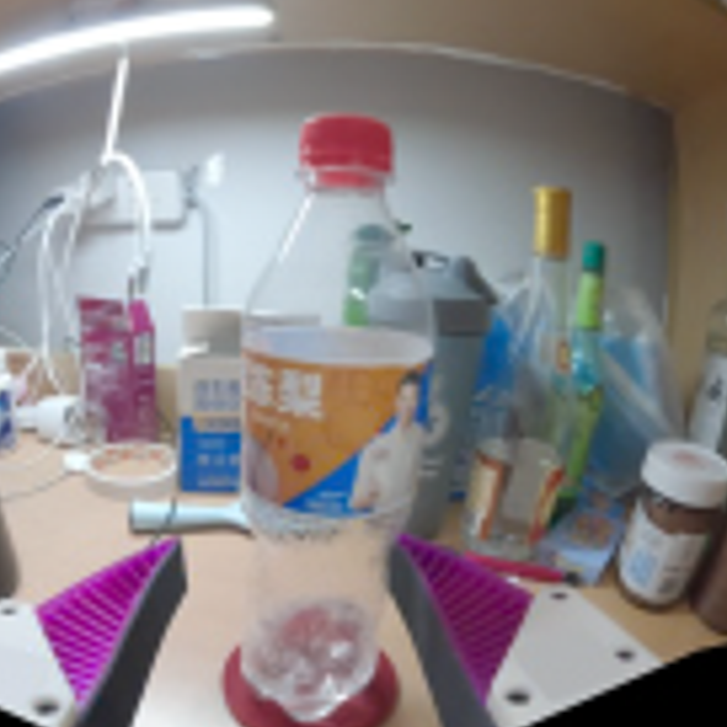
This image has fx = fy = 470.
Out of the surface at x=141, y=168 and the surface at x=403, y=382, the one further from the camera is the surface at x=141, y=168.
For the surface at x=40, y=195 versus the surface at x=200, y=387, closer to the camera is the surface at x=200, y=387.
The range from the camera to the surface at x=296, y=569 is 130 mm.
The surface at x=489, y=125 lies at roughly 579 mm from the camera.
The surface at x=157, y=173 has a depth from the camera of 588 mm.
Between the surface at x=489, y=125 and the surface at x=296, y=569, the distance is 629 mm.
